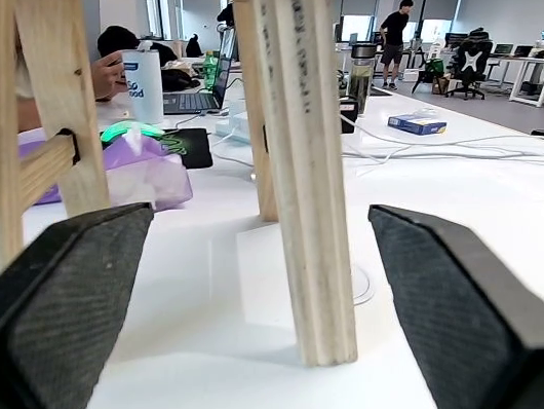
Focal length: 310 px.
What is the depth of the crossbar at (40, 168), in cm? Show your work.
Real size ≈ 2.7 cm
Opposite edges: (29, 155), (55, 185)
Size in pixels = √((55 - 29)² + (185 - 155)²) = 40 px
Distance = focal length · real size / size in pixels = 310 · 2.7 / 40 = 20.9 cm
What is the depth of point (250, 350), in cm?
20.1
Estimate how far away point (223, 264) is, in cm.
28.1
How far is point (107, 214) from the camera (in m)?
0.078
